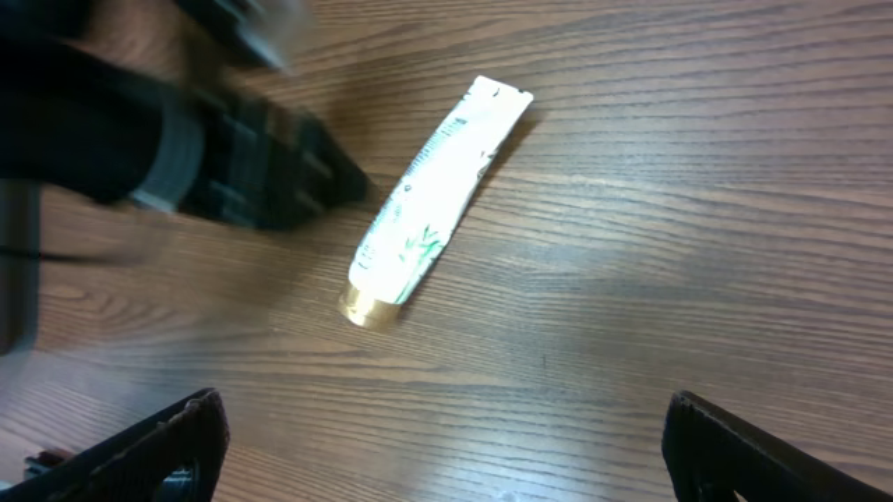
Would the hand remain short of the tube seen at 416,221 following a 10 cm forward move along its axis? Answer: yes
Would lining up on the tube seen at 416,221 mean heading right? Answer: no
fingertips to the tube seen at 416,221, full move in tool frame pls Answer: left 2.1 cm / down 4.9 cm / forward 24.1 cm
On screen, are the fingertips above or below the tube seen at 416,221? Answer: below
